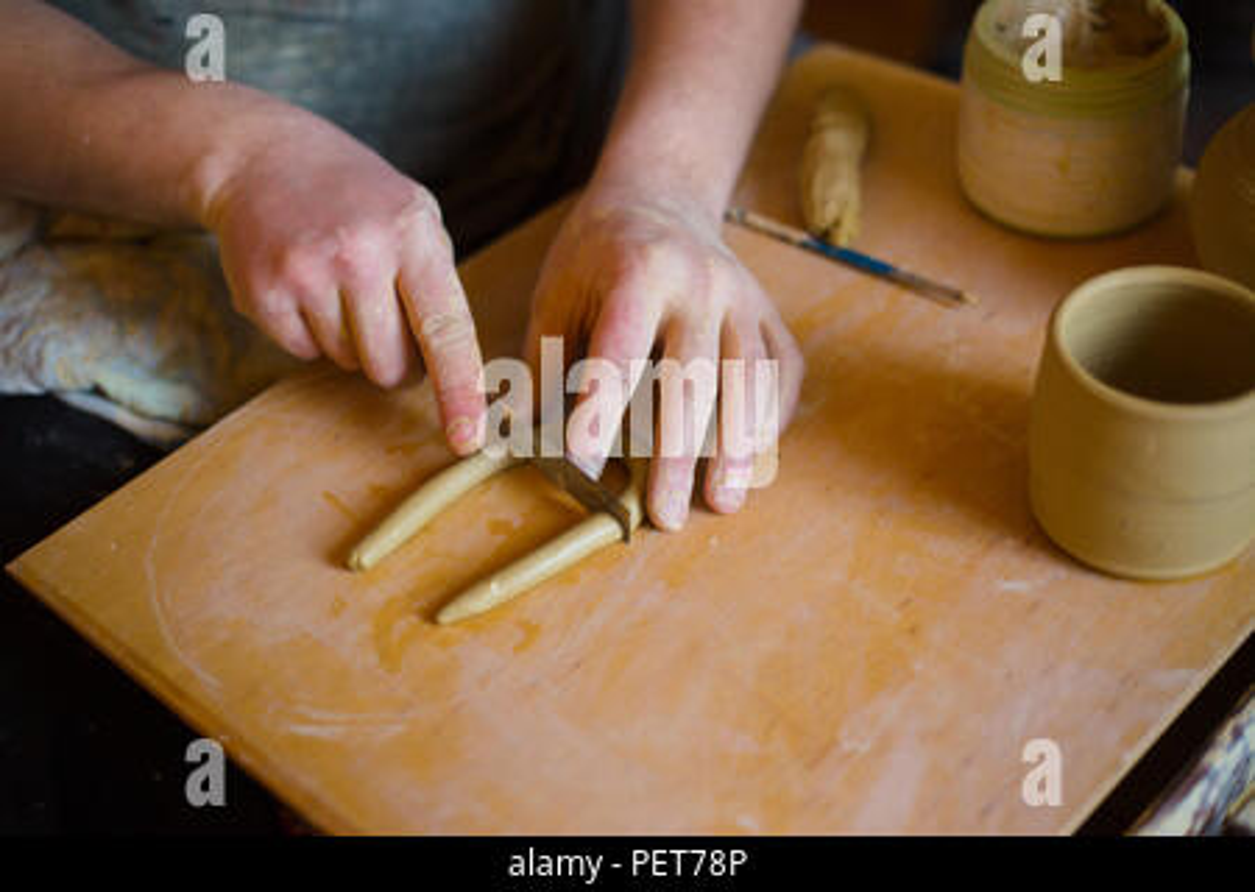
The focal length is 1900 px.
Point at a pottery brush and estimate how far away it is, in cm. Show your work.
Pixel: (852, 257)
Edge pixels: (729, 213), (974, 302)
Span in the image = √((974 - 729)² + (302 - 213)²) = 261 px
Real span ≈ 13.0 cm
Distance from the camera = focal length · real span / span in the image = 1900 · 13.0 / 261 = 94.6 cm
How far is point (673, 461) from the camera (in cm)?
84.7
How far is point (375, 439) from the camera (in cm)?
89.4
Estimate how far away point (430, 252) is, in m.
0.884
